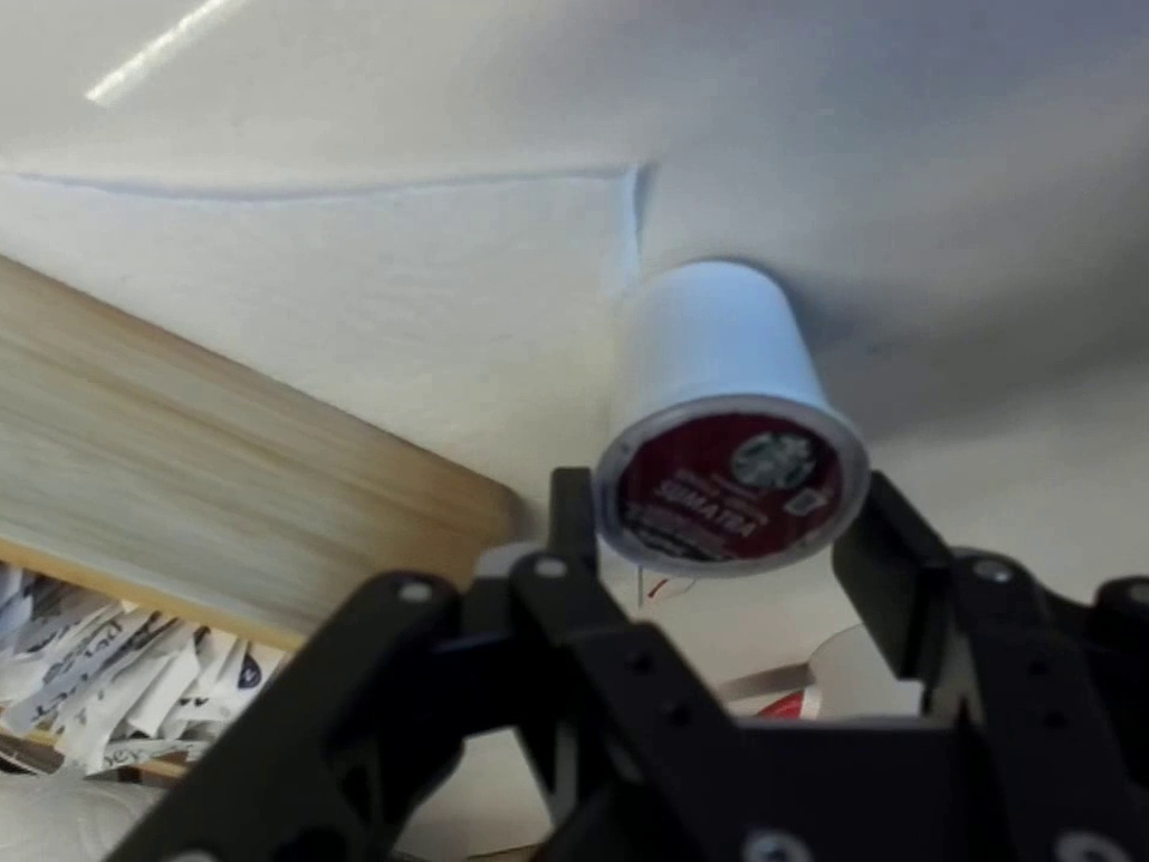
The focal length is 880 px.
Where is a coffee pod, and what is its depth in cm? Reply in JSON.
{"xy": [728, 413], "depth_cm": 14.0}
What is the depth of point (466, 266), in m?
0.18
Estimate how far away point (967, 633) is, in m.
0.10
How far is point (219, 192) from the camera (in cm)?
16.9
